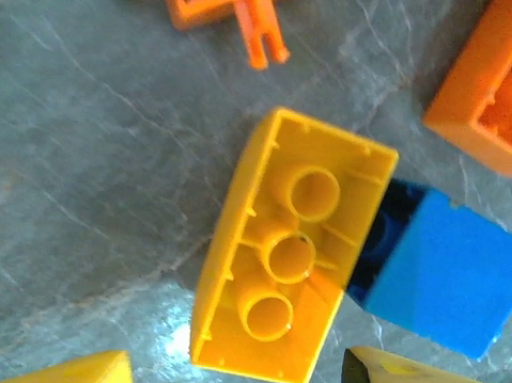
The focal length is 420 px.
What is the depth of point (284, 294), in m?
0.12
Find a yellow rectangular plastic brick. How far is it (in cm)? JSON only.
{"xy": [293, 245], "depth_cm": 10.6}
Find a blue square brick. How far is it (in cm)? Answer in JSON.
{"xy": [453, 277], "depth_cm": 10.1}
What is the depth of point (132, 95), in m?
0.11
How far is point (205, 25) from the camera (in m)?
0.11
